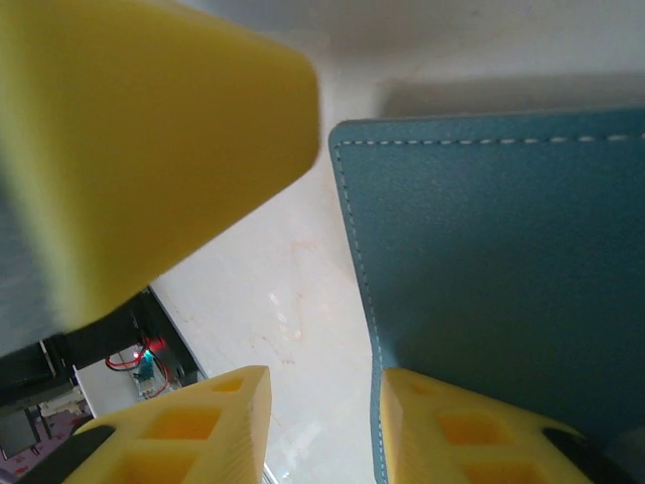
viewer distance to the card holder near 505,272 (centimetres): 6
depth offset pixel 121,329 relative to pixel 276,421 (centimetres): 13
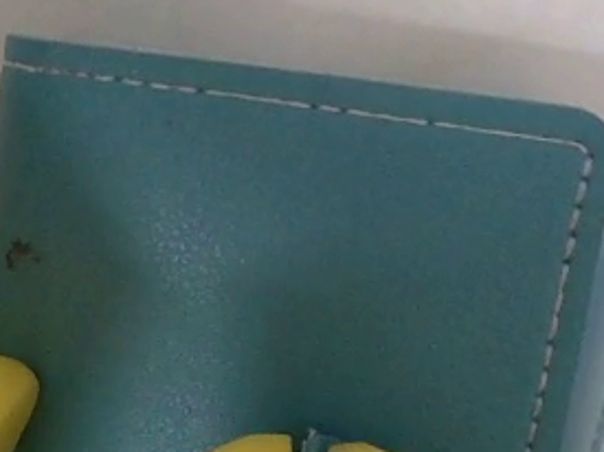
viewer distance to pixel 117,385 (centimetres): 10
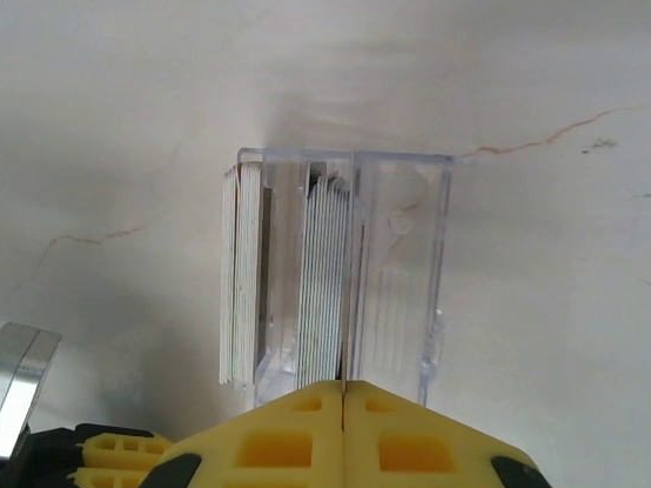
viewer distance to the credit cards near 322,273 (centimetres): 12
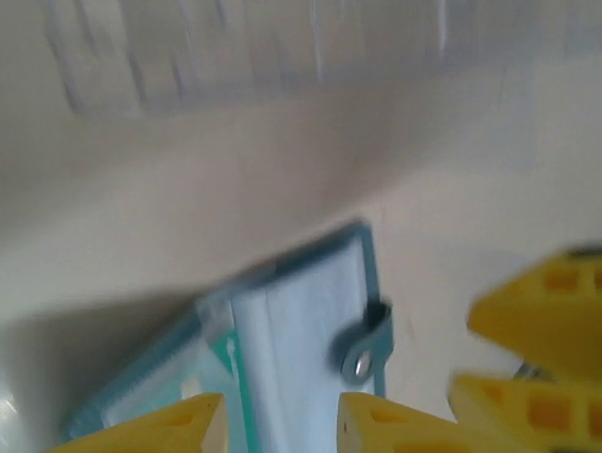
viewer distance to the holder near 298,336 (centimetres): 20
